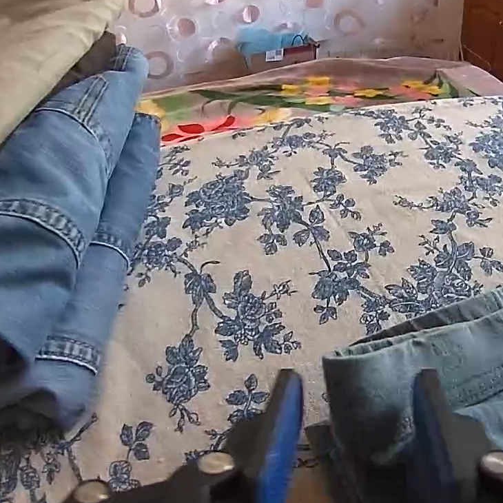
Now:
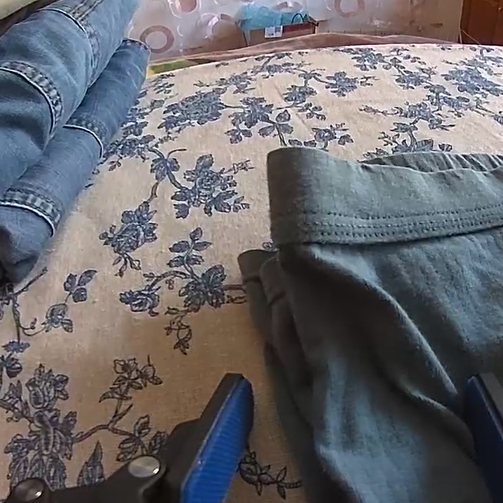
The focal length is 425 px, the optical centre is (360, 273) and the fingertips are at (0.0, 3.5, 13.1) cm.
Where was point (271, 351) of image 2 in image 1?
out of view
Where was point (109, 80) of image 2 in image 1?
[123, 173]
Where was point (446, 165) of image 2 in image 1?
[490, 305]
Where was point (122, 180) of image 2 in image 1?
[156, 303]
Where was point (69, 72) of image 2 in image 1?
[86, 197]
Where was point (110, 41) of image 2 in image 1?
[121, 133]
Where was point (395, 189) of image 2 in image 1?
[446, 359]
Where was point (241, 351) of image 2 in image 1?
out of view
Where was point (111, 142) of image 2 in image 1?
[135, 246]
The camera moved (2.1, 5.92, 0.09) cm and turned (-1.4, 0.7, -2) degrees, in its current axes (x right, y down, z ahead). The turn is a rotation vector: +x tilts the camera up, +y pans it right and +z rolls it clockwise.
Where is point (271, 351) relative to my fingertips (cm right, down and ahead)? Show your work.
Match in image 1: out of view, so can't triangulate
Estimated depth ≈ 13.6 cm
Right of the camera = (x − centre x) × depth / focal length = (271 − 360) × 13.6 / 425 = -2.8 cm
Down from the camera = (y − centre y) × depth / focal length = (351 − 273) × 13.6 / 425 = 2.5 cm
From the fingertips = (right, down, depth) − fingertips = (-2.8, 2.5, 13.6) − (0.0, 3.5, 13.1) = (-2.8, -1.0, 0.5) cm
Between the fingers? maybe
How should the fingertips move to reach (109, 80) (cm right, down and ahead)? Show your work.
Match in image 1: (123, 173)
Lens distortion: too large to triangulate
Estimated depth ≈ 23.8 cm
Right of the camera ≈ -17.7 cm
Down from the camera ≈ -13.6 cm
From the fingertips = (right, down, depth) − fingertips = (-17.7, -13.6, 23.8) − (0.0, 3.5, 13.1) = (-17.7, -17.1, 10.7) cm
Between the fingers? no
